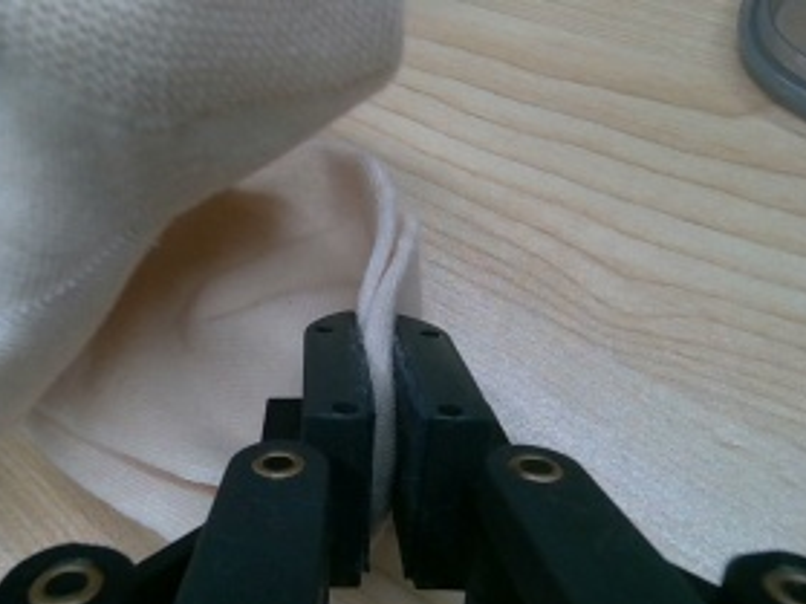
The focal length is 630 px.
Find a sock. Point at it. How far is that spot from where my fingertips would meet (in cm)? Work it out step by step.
Where the fingertips would meet: pixel (369, 383), depth ≈ 11.2 cm
Sock: pixel (287, 252), depth ≈ 11.4 cm
Forward = object depth − fingertip depth = 11.4 − 11.2 = 0.2 cm
Right of the fingertips ≈ -1.5 cm
Down from the fingertips ≈ -2.3 cm
Straight-line distance = √(forward² + right² + down²) = √(0.2² + (-1.5)² + (-2.3)²) = 2.8 cm
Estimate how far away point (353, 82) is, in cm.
8.1
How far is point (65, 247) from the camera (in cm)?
7.6
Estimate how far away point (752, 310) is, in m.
0.115
